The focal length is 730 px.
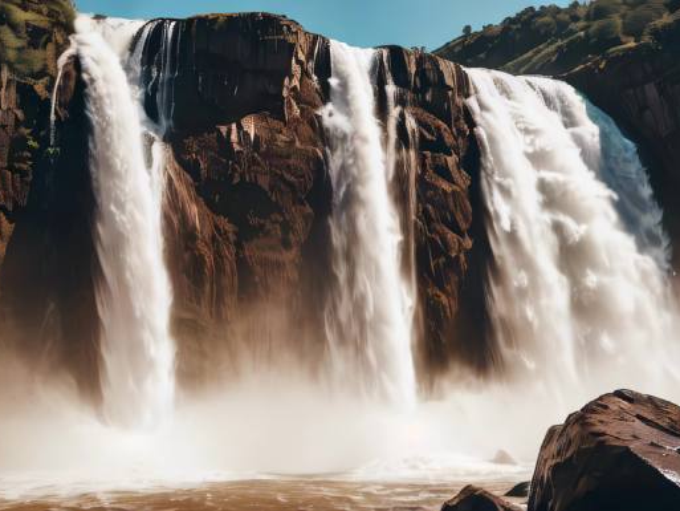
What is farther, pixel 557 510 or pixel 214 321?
pixel 214 321

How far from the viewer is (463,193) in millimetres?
31873

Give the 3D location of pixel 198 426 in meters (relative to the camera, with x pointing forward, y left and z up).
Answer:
(23.56, 4.64, -5.59)

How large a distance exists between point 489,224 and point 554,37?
110 ft

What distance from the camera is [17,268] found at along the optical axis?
23259mm

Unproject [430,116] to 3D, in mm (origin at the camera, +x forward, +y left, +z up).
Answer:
(32222, -3962, 6136)

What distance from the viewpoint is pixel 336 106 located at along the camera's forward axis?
30.0m

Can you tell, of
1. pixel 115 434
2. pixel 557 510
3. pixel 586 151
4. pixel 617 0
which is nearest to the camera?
pixel 557 510

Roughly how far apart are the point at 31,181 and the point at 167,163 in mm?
4694

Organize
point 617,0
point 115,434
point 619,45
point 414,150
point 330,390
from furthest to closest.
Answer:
point 617,0 > point 619,45 > point 414,150 > point 330,390 > point 115,434

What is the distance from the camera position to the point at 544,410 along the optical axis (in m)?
29.0

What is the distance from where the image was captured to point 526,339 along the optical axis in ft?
99.4

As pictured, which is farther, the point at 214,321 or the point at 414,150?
the point at 414,150

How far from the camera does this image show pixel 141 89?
27197 mm

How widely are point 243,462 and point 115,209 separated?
9.42 m

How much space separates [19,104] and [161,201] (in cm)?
594

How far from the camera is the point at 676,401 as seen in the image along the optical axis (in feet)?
102

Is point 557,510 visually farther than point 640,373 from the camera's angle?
No

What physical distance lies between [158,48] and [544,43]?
40.5 metres

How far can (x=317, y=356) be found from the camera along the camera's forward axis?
26707 mm

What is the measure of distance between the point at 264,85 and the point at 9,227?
11.1m

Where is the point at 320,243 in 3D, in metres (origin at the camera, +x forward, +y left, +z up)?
(28.02, 0.77, 0.46)

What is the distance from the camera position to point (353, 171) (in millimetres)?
28999
